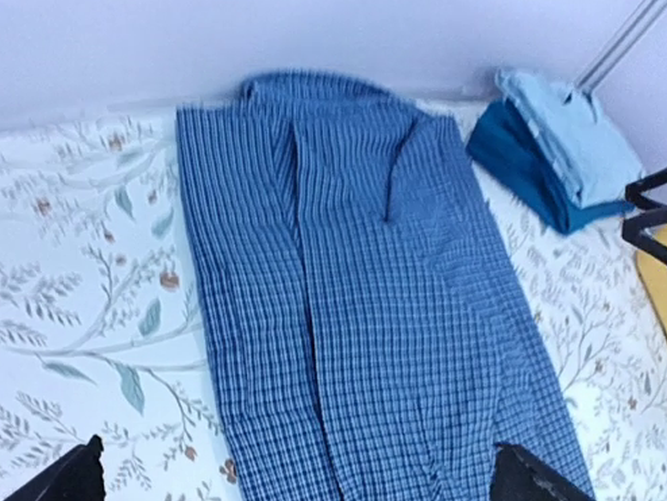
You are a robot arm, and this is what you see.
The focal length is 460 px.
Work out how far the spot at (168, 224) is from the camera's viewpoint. 14.1 in
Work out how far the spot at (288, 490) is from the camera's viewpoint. 11.3 in
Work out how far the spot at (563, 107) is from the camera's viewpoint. 22.7 in
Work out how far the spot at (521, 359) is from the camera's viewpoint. 16.2 in
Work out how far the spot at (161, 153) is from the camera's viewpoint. 15.3 in
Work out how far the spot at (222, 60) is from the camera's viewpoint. 16.3 in
